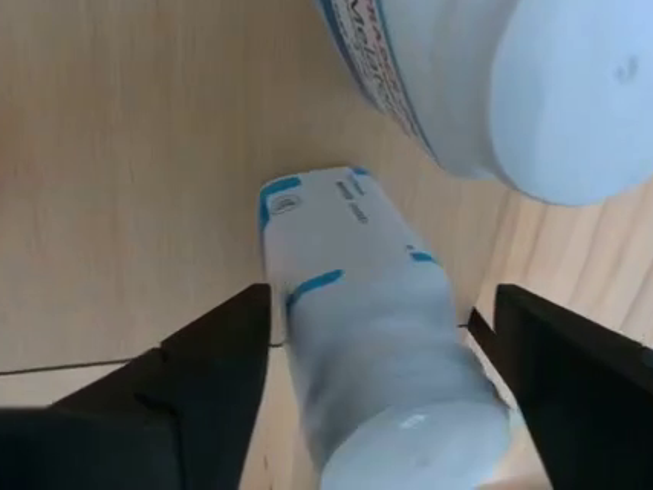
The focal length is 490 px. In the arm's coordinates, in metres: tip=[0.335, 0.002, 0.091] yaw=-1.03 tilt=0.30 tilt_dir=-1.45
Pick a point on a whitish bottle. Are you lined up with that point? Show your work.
Whitish bottle: at (361, 307)
Spot straight below the gripper: (392, 302)
Offset right in the picture ≈ -0.010 m
Offset up in the picture ≈ 0.007 m
Picture right, in the arm's axes = (cos(yaw), sin(yaw)) = (cos(-1.03), sin(-1.03)) = (0.515, -0.857)
Picture up, in the arm's axes = (-sin(yaw), cos(yaw)) = (0.857, 0.515)
Move = offset right × picture right + offset up × picture up = -0.010 × (0.515, -0.857) + 0.007 × (0.857, 0.515) = (0.001, 0.012) m
Target = tip + move = (0.335, 0.002) + (0.001, 0.012) = (0.336, 0.014) m
Distance to move = √(0.001² + 0.012²) = 0.012 m
Lined up (within 0.02 m)? 0.012 < 0.02, so yes
